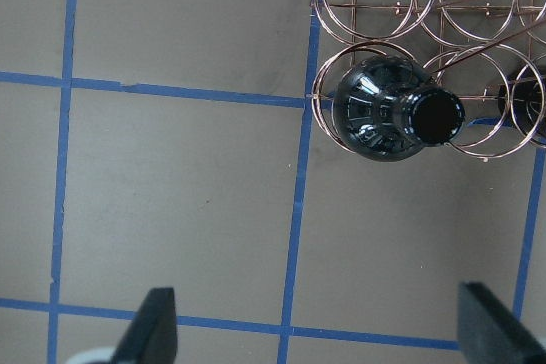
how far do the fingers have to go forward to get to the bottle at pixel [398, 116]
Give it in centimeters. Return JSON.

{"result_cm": 7.6}

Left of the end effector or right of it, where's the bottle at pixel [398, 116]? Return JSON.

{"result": "right"}

